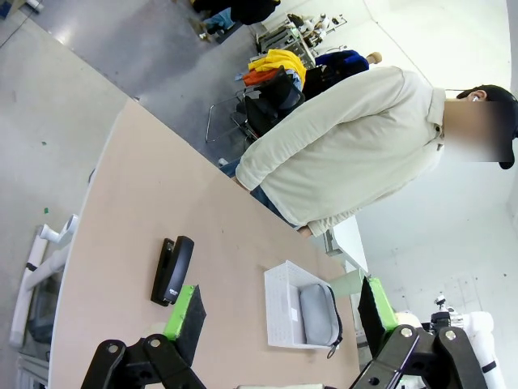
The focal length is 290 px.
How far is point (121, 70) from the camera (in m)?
1.74
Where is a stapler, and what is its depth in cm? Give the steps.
Position in the image: (172, 268)
Edges: (163, 306), (180, 235)
Size in pixels = sqrt((180 - 163)^2 + (306 - 235)^2) = 73 px
Physical size: about 12.2 cm
Distance from the camera = focal length * physical size / size in pixels = 290 * 12.2 / 73 = 48.5 cm
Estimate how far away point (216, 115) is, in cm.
269.9
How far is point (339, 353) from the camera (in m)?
0.97
